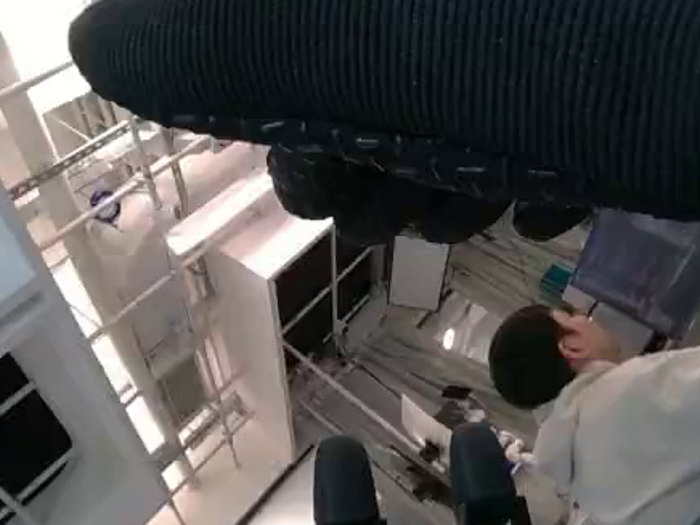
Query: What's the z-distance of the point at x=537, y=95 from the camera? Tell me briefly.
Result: The depth of the point at x=537, y=95 is 6.1 centimetres.
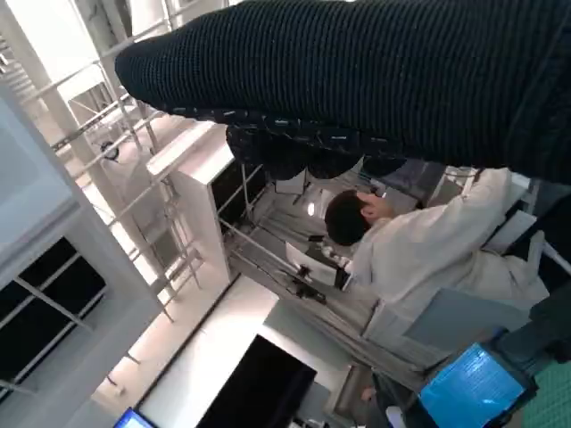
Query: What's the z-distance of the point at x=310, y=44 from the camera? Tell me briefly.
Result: The depth of the point at x=310, y=44 is 7.0 centimetres.
